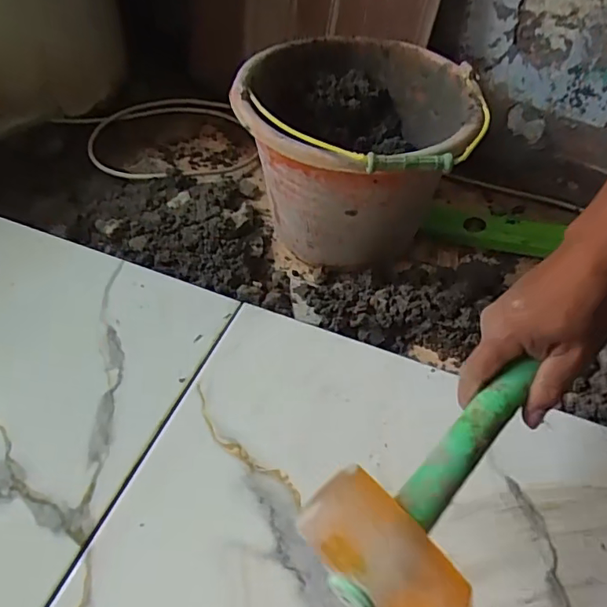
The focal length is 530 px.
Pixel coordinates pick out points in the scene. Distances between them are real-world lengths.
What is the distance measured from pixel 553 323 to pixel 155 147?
0.683 m

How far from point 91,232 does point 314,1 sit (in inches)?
18.87

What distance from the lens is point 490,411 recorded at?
339 mm

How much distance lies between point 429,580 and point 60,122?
0.812m

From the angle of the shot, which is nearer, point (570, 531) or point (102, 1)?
point (570, 531)

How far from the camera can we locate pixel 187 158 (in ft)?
2.715

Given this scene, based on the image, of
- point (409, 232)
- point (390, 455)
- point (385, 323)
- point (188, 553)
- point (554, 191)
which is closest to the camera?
point (188, 553)

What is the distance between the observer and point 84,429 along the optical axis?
476 millimetres

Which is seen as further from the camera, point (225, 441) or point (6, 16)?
point (6, 16)

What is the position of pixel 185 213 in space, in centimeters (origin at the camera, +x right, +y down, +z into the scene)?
(-15.4, -11.7, 70.3)

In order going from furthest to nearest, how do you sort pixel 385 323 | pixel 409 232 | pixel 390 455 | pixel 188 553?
pixel 409 232
pixel 385 323
pixel 390 455
pixel 188 553

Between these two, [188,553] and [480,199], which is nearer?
[188,553]

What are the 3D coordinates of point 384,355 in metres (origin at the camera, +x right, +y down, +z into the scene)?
(0.080, 0.051, 0.524)

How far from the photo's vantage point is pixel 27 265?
60.0 cm

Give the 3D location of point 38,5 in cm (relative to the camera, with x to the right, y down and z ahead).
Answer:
(-36.5, -41.0, 75.1)

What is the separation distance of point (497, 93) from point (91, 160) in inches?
23.04

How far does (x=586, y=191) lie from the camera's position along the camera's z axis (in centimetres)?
72.8

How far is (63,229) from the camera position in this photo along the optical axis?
71.1 cm

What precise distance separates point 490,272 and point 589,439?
24.6cm

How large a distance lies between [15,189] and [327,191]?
0.484 m

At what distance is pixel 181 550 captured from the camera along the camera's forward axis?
0.409 metres

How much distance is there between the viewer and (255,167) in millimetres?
802

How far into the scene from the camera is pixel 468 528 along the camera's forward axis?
1.370 feet
